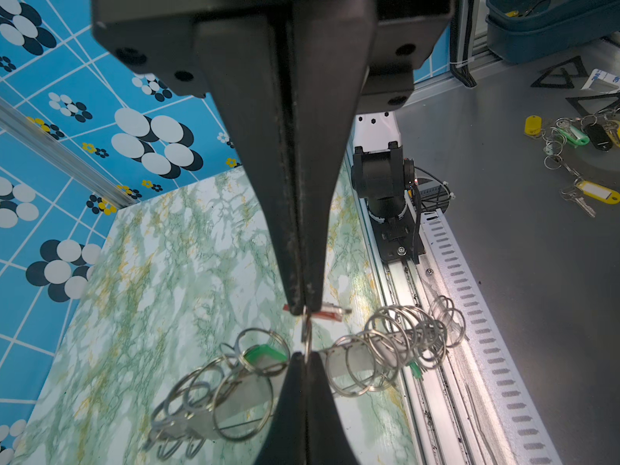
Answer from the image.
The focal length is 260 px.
(1) Given the point at (472, 54) and the point at (244, 272), return the one closer to the camera.
Solution: point at (244, 272)
(2) I want to know how far the point at (457, 146) is from the camera. I need it in centimeters. A rough figure will do. Digits only.
Solution: 51
(3) How far away does the point at (596, 127) sit from the point where this was shot? I need it in centimeters. A rough figure will do. Digits only.
Solution: 42
(4) Is the point at (547, 318) nearer the camera than the point at (104, 76), or is it the reverse?
Solution: point at (547, 318)
(5) What's the straight distance from the point at (104, 76) over to the point at (464, 79)? I need it in centimeters. A rough figure will do. Digits only.
Solution: 81
